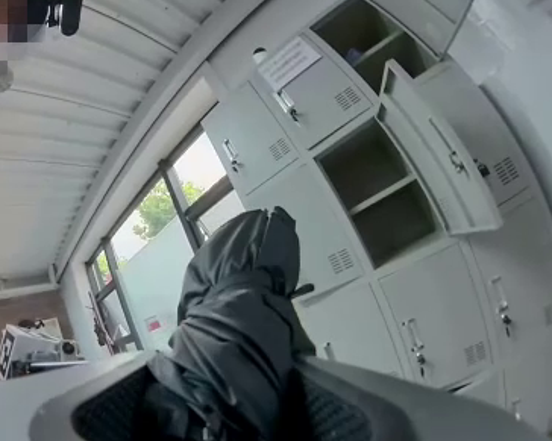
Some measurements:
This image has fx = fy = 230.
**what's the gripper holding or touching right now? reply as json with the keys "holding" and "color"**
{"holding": "folded umbrella", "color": "black"}

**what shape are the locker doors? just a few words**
flat and rectangular

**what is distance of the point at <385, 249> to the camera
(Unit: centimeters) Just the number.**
106.6

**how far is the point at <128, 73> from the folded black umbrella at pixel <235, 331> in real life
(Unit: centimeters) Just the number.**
214.2

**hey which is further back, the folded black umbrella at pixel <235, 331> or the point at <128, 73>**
point at <128, 73>

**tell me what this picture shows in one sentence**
a gripper holds a folded black umbrella in front of a bank of light grey metal lockers, some of them open, with windows off to the left.

